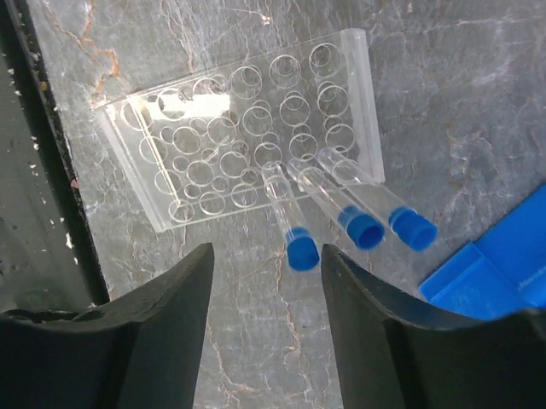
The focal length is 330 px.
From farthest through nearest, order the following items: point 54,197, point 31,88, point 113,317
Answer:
point 54,197 → point 31,88 → point 113,317

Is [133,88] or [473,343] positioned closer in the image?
[473,343]

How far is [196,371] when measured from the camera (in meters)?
0.116

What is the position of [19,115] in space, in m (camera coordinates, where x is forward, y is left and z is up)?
(0.198, 0.152, 0.054)

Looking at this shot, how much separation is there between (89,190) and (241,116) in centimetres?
11.6

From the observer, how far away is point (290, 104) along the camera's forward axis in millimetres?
191

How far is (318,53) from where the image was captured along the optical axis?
0.178 metres

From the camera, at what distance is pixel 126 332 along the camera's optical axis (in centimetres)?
6.1

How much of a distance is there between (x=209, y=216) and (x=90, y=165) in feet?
0.271

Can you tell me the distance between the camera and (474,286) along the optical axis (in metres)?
0.211

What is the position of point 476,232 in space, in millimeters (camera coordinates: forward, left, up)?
(231, -143, -19)

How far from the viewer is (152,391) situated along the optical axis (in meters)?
0.074

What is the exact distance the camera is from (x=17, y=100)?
0.637 ft

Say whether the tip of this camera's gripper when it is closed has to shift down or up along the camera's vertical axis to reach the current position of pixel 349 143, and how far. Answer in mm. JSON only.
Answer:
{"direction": "up", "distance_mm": 58}

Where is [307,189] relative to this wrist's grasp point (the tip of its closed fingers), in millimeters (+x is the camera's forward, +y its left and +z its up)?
(65, -25, 31)

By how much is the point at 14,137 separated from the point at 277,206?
17.0 cm

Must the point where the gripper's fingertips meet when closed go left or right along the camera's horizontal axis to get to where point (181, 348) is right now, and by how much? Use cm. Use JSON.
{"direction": "left", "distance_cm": 2.4}

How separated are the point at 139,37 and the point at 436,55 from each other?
0.160 meters

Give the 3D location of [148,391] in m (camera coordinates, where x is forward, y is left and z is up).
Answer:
(0.072, 0.027, -0.040)

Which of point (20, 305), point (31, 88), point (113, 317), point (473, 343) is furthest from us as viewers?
point (20, 305)

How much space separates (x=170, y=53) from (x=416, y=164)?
0.523ft

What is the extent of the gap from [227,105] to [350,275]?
130mm

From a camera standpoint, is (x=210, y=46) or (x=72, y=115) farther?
(x=72, y=115)

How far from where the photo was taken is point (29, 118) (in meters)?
0.200

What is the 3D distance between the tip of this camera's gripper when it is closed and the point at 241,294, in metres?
0.128

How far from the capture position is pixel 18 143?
0.207m

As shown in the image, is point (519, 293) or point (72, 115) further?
point (72, 115)
